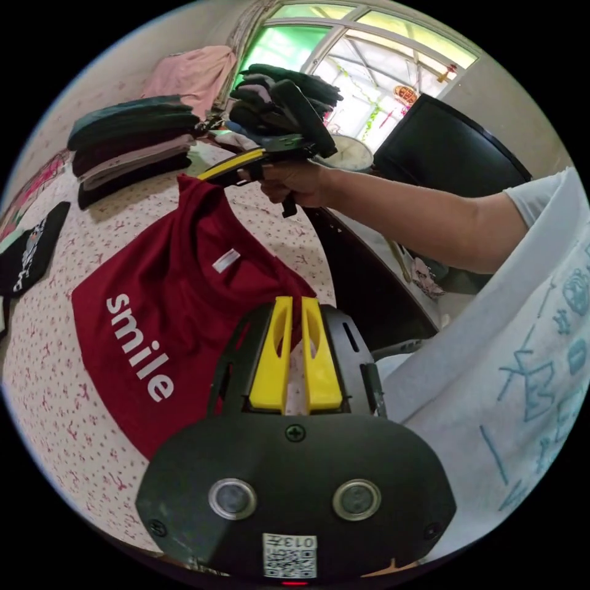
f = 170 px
| measured depth of point (x=440, y=316) | 19.2 inches |
| depth reading for point (x=398, y=264) | 19.2 inches |
| shallower of point (x=265, y=184) and point (x=166, y=184) | Point (x=265, y=184) |
| which farther point (x=417, y=284) vs point (x=345, y=357) | Point (x=417, y=284) |
| distance from camera to point (x=271, y=213) | 14.9 inches |
